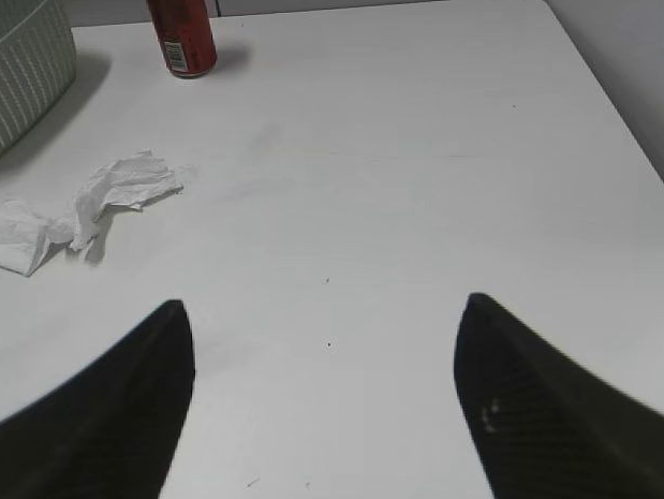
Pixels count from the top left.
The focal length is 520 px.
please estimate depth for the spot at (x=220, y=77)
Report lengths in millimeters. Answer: 560
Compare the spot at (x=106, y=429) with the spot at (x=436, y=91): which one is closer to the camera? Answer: spot at (x=106, y=429)
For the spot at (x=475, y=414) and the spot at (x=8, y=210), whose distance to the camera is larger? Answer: spot at (x=8, y=210)
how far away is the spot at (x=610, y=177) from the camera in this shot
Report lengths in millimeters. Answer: 450
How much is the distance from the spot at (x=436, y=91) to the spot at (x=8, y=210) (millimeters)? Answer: 404
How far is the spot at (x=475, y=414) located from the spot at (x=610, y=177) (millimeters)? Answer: 409
